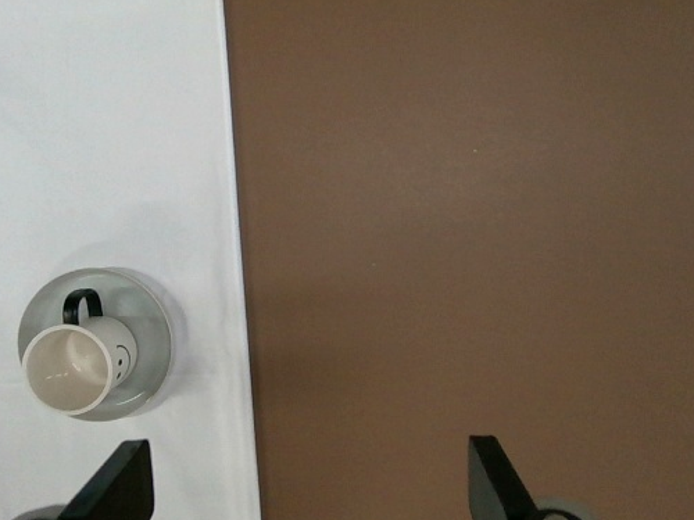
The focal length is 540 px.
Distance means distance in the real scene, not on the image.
What's the distance between pixel (374, 462) and pixel (615, 201)? Round it.
42 centimetres.
Tell me the distance between the camera and pixel (208, 451). Round it.
65 centimetres.
How much is the distance from pixel (208, 451) to pixel (381, 437)? Round it.
21 centimetres.
From the camera, how far is pixel (615, 201)? Round it.
63 centimetres.
how about pixel (89, 119), is it farther than 30 centimetres from the camera
Yes.
What's the distance to pixel (374, 462) from the camera position? Round it.
65 centimetres.
